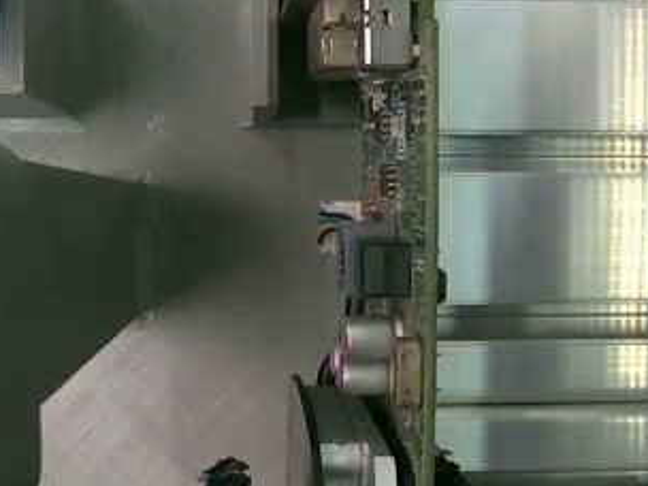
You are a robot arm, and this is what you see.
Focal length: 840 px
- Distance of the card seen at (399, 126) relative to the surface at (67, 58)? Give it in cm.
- Roughly 8 centimeters
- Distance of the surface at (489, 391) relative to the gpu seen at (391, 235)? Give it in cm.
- Roughly 9 centimeters
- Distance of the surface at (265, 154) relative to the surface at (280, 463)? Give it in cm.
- Roughly 7 centimeters
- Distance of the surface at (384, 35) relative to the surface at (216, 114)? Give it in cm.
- Roughly 8 centimeters
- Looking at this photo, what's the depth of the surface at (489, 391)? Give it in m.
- Roughly 0.20 meters
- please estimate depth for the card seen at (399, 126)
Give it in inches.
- Roughly 5 inches
